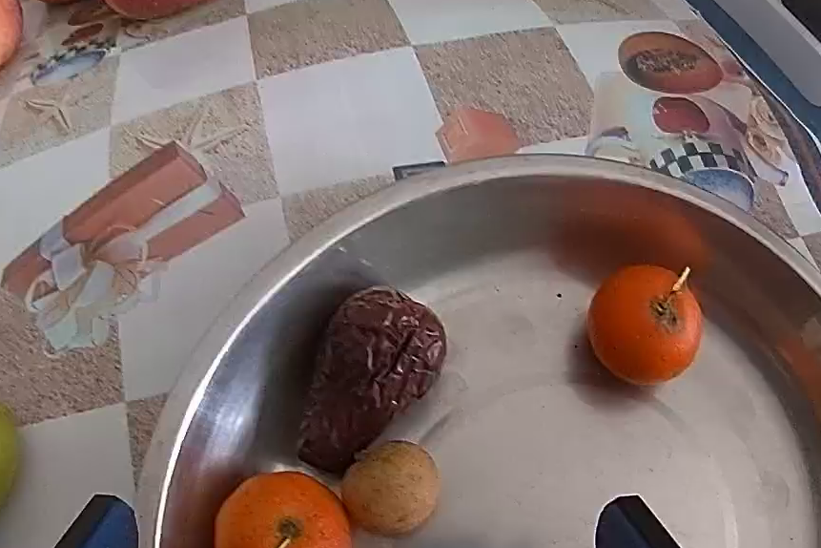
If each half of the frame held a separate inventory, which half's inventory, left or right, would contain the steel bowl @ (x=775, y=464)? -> right
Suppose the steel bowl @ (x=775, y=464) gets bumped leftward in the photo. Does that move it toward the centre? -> yes
